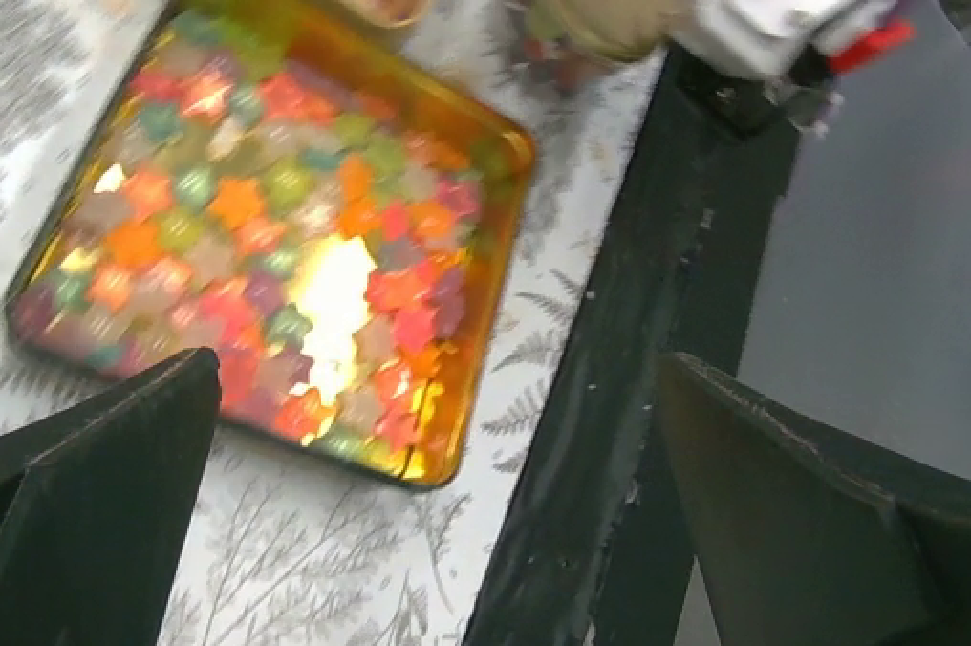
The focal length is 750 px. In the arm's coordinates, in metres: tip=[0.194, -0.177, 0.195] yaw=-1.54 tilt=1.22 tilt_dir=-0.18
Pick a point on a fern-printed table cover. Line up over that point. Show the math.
Fern-printed table cover: pixel (329, 585)
Going straight down, the gripper lands at: (253, 422)
Gap right in the picture ~ 0.052 m
Gap up in the picture ~ -0.059 m
Picture right, in the arm's axes = (cos(yaw), sin(yaw)) = (cos(-1.54), sin(-1.54)) = (0.031, -1.000)
Picture up, in the arm's axes = (-sin(yaw), cos(yaw)) = (1.000, 0.031)
Move = gap right * picture right + gap up * picture up = 0.052 * (0.031, -1.000) + (-0.059) * (1.000, 0.031) = (-0.057, -0.054) m
New position = tip + move = (0.194, -0.177) + (-0.057, -0.054) = (0.137, -0.231) m
Distance to move = sqrt((-0.057)**2 + (-0.054)**2) = 0.079 m
Lined up before moving (within 0.02 m)? 0.079 >= 0.02, so no
